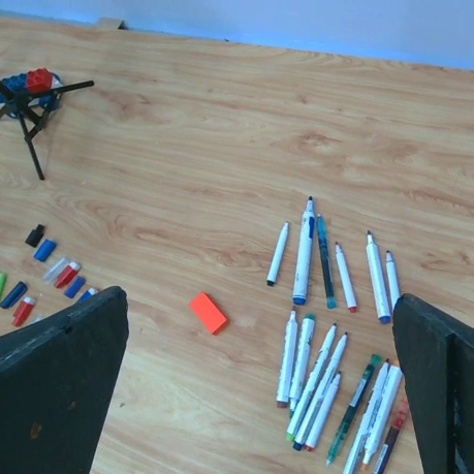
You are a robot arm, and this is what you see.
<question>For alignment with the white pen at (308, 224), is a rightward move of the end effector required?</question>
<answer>yes</answer>
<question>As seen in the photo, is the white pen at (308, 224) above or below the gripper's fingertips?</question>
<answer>above</answer>
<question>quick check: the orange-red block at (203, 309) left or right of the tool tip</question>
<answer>left</answer>
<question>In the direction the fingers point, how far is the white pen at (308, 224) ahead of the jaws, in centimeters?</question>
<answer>28.2</answer>
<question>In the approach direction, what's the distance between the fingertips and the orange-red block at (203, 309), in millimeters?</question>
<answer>196</answer>
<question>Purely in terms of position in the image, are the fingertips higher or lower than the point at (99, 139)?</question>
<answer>lower</answer>
